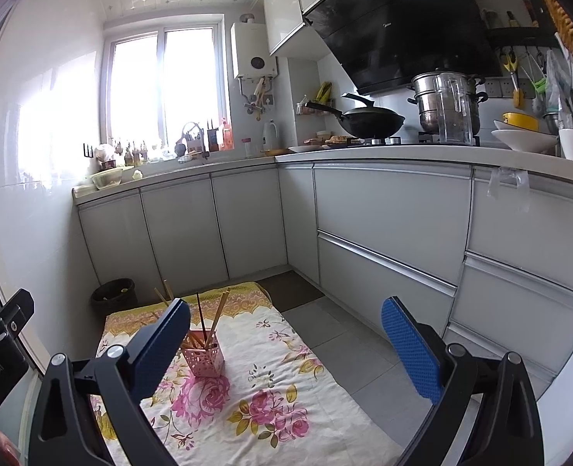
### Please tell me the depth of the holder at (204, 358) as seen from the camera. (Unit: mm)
Maybe 454 millimetres.

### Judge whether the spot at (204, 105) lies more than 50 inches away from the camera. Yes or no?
yes

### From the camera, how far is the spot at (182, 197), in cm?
The depth is 119.0 centimetres.

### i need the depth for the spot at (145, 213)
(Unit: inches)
Its depth is about 43.7 inches.

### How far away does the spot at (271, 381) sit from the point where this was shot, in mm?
The depth is 459 millimetres.

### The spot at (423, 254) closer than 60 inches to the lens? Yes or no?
yes

